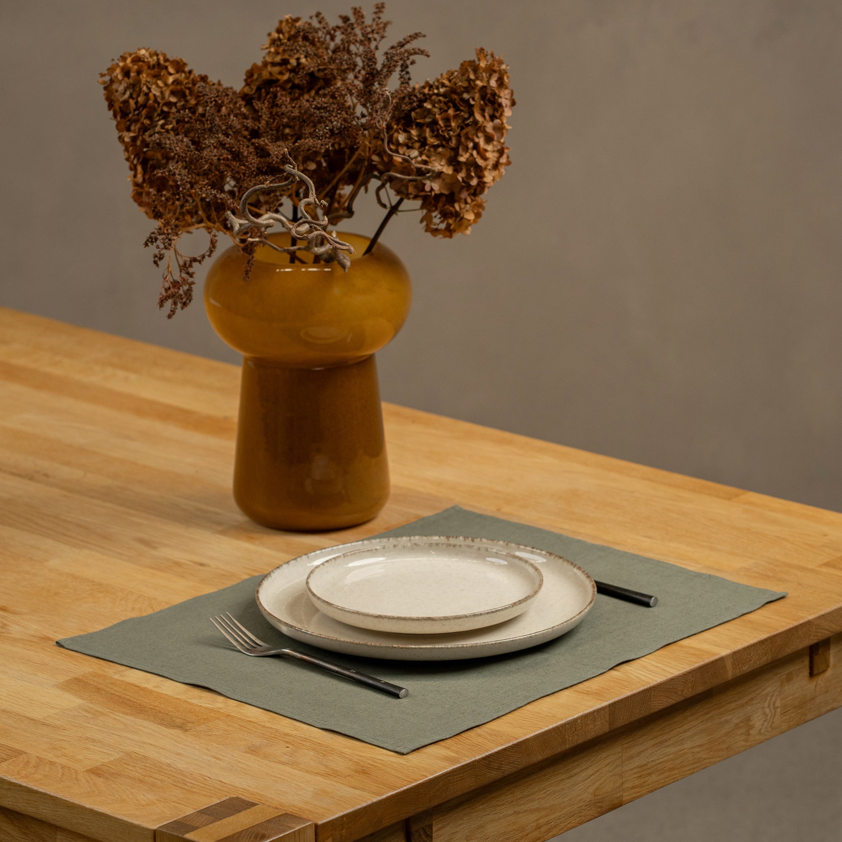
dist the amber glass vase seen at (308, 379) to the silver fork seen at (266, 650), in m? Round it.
0.4 m

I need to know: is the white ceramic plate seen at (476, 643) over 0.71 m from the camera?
yes

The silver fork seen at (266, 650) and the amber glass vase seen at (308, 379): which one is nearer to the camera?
the silver fork

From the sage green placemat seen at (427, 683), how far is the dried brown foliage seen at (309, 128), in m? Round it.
0.5 m

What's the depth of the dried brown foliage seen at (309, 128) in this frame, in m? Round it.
2.0 m

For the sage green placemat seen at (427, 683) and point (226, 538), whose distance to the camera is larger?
point (226, 538)

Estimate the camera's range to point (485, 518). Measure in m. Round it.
2.1 m

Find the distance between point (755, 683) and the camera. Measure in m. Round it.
1.8 m

